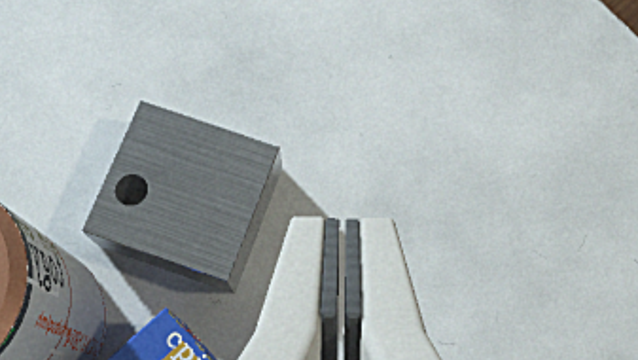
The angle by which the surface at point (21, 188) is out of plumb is 90°.
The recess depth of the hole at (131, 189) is 0.9 inches.
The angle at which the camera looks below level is 75°.
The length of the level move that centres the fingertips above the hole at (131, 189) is 4.3 inches.
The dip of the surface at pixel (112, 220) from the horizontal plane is 0°.
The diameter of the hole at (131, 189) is 0.5 inches.
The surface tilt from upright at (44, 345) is 0°.
